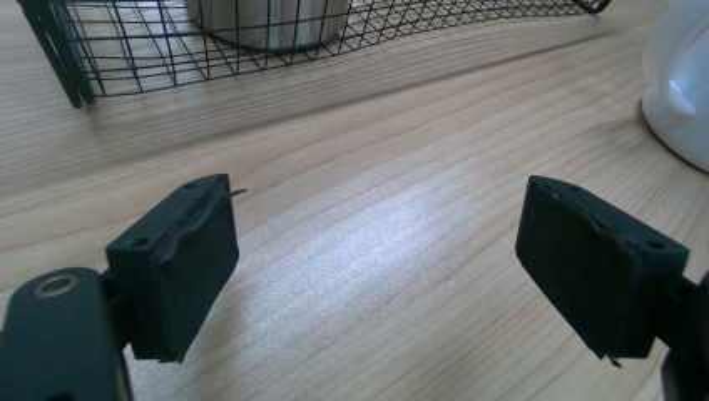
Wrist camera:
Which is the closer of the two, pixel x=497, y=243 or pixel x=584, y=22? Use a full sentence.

Checking pixel x=497, y=243 against pixel x=584, y=22, the one with less depth is pixel x=497, y=243.

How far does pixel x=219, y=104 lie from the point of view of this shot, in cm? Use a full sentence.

Pixel x=219, y=104 has a depth from the camera of 15.8 cm.

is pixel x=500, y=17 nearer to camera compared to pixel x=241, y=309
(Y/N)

N

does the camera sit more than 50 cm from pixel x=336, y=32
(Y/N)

N

